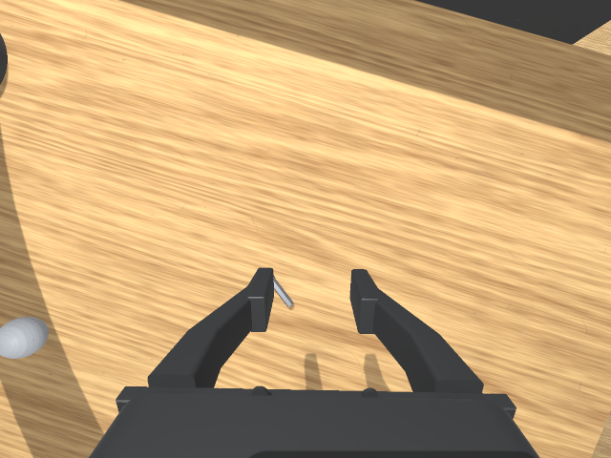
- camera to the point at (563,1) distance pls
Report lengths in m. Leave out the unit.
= 0.444
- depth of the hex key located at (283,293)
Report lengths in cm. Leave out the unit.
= 28.9
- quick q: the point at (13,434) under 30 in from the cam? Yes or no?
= yes
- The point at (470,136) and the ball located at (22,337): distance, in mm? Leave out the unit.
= 475
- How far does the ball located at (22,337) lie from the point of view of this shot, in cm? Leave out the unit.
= 27.7
